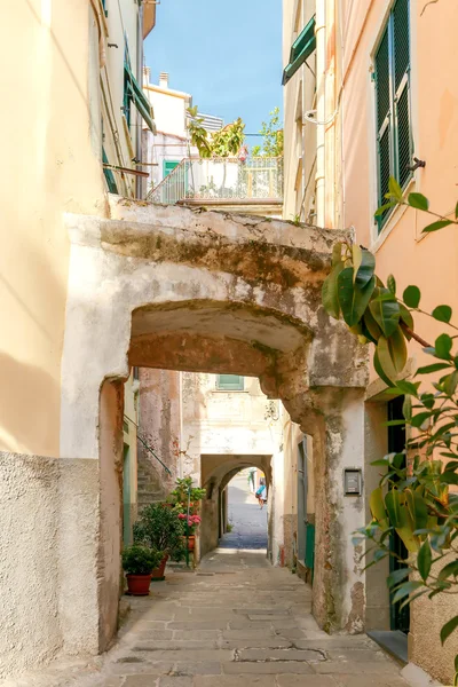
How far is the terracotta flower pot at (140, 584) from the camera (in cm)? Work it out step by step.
Opposite edges: (126, 584), (150, 584)
Actual size ≈ 29.5 cm
Size in pixels = 150 - 126 = 24 px
Focal length ≈ 780 px
Depth = focal length * actual size / size in pixels = 780 * 29.5 / 24 = 958.8 cm
